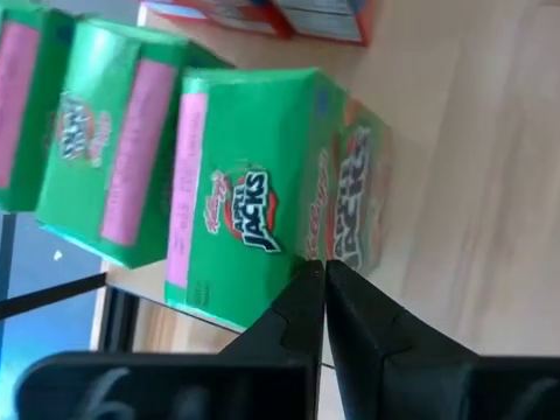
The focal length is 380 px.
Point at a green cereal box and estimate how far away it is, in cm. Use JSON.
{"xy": [105, 197], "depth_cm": 11.3}
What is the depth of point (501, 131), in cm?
22.7
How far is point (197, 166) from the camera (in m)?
0.104
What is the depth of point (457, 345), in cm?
6.1
